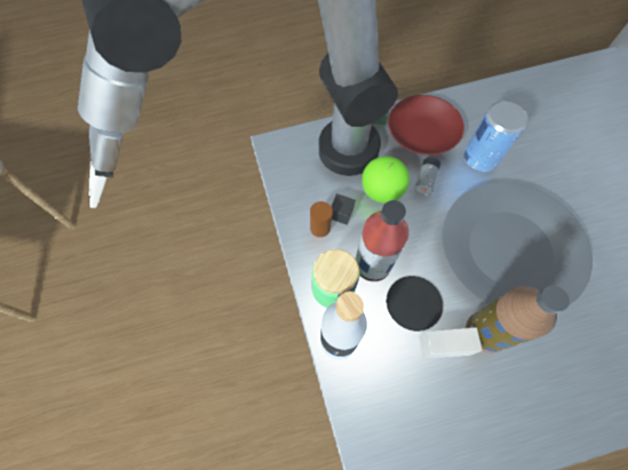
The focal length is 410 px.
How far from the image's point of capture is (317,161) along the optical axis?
0.80 meters

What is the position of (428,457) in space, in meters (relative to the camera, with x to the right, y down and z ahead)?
(0.163, 0.318, 0.597)

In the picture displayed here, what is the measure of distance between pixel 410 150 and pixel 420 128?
3.10 inches

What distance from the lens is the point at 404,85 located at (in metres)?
1.92

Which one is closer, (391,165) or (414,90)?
(391,165)

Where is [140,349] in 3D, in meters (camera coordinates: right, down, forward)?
(-0.616, 0.406, 1.431)

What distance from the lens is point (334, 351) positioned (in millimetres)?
578

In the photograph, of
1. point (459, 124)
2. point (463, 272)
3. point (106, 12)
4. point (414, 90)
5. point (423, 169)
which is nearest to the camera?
point (106, 12)

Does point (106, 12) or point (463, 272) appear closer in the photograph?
point (106, 12)

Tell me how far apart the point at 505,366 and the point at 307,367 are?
0.86 metres

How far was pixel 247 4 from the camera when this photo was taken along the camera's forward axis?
7.046ft

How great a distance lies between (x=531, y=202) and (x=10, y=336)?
5.564 feet

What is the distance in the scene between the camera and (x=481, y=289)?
0.68 metres

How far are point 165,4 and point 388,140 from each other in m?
0.51

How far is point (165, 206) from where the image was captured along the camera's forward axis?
1.66 m

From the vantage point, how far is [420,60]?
1.98 meters

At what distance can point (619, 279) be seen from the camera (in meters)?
0.71
